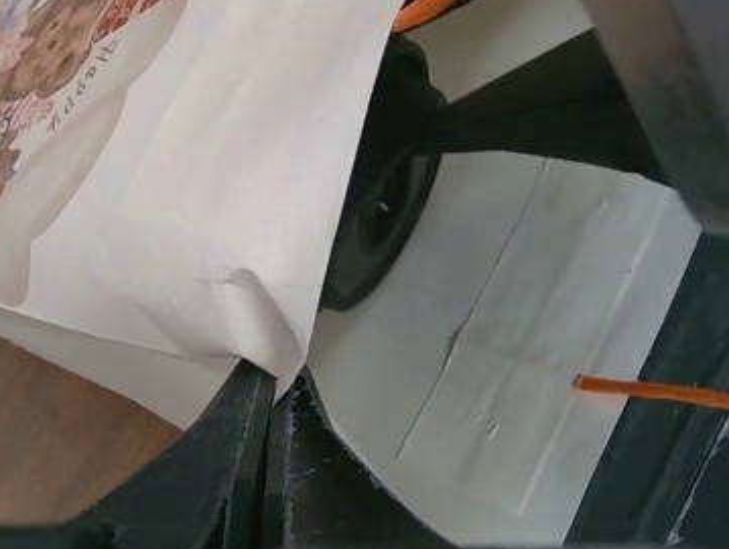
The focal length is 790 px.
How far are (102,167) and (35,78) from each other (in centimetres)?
6.3

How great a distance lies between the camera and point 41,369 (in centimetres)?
36.7

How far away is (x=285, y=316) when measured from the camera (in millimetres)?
130

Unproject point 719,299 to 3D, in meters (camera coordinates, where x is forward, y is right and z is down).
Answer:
(0.443, 0.194, 0.014)

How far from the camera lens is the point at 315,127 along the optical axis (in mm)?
141

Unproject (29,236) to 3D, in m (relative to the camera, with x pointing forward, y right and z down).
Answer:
(0.178, -0.077, -0.009)

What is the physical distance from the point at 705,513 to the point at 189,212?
36.6cm

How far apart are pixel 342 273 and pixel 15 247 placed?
88mm

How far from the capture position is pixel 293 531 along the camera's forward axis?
75 millimetres

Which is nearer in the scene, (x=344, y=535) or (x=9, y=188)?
(x=344, y=535)

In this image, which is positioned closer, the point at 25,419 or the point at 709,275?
the point at 25,419

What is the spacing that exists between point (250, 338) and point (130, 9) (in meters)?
0.106

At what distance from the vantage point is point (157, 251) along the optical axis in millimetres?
146

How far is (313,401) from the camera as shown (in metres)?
0.120

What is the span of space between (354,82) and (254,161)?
23mm

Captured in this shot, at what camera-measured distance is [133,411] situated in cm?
37.3

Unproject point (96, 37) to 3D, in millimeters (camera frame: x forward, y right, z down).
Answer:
(196, -69, -60)

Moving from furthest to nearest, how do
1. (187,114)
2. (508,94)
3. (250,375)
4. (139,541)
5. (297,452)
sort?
(508,94) → (187,114) → (250,375) → (297,452) → (139,541)

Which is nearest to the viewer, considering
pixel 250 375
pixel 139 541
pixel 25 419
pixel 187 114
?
pixel 139 541

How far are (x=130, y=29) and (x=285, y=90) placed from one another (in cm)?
6.2

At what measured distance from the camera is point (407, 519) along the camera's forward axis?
0.265 ft

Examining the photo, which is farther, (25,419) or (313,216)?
(25,419)

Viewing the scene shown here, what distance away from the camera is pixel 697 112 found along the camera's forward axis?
0.064m
